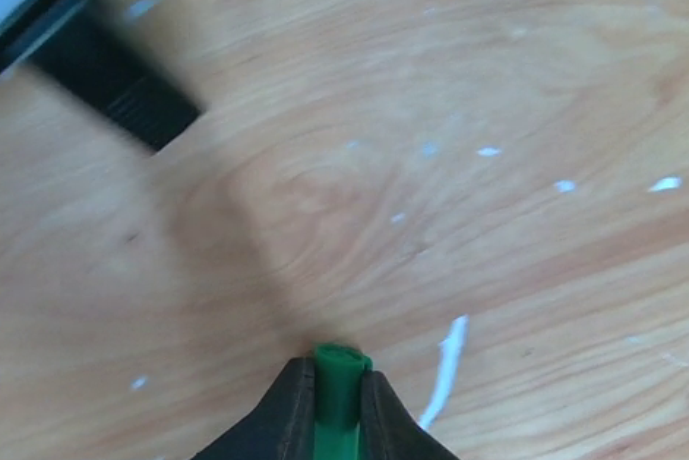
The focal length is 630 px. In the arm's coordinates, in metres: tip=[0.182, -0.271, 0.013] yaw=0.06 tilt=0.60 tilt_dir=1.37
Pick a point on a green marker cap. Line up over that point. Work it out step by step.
Green marker cap: pixel (338, 429)
Spot straight below the gripper: (334, 375)
Gap right in the image ~ 0.000 m
Gap up in the image ~ -0.010 m
Image right, in the arm's axes = (cos(yaw), sin(yaw)) = (cos(0.06), sin(0.06)) = (0.998, 0.060)
Image up, in the arm's axes = (-sin(yaw), cos(yaw)) = (-0.060, 0.998)
Move = gap right * image right + gap up * image up = 0.000 * (0.998, 0.060) + (-0.010) * (-0.060, 0.998) = (0.001, -0.010) m
New position = tip + move = (0.182, -0.271) + (0.001, -0.010) = (0.183, -0.281) m
Distance to move = sqrt(0.001**2 + (-0.010)**2) = 0.010 m
Already lined up (within 0.02 m)? 0.010 < 0.02, so yes
